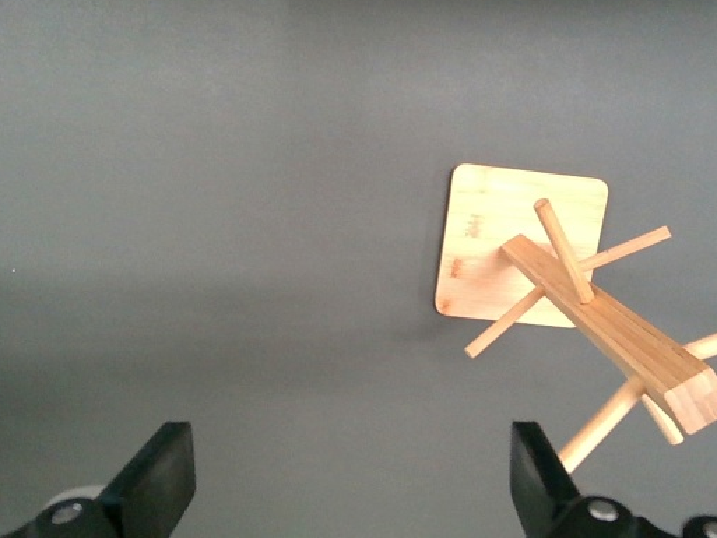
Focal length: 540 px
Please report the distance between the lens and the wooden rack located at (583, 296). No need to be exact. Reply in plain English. The range from the camera to the wooden rack located at (583, 296) is 0.34 m.
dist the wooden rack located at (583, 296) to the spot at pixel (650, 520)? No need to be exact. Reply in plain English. The 3D distance between the wooden rack located at (583, 296) and the spot at pixel (650, 520) comes to 0.46 m.
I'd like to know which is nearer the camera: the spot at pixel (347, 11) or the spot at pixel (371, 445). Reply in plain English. The nearer to the camera, of the spot at pixel (347, 11) and the spot at pixel (371, 445), is the spot at pixel (347, 11).
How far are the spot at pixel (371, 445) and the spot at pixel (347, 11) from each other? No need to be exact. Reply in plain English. The Euclidean distance from the spot at pixel (371, 445) to the spot at pixel (347, 11) measures 0.47 m.
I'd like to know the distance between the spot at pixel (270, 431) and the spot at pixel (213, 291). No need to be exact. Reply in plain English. The distance from the spot at pixel (270, 431) to the spot at pixel (213, 291) is 0.17 m.
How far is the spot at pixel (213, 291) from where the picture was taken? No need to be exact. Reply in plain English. Relative to the camera, the spot at pixel (213, 291) sits at a depth of 0.59 m.
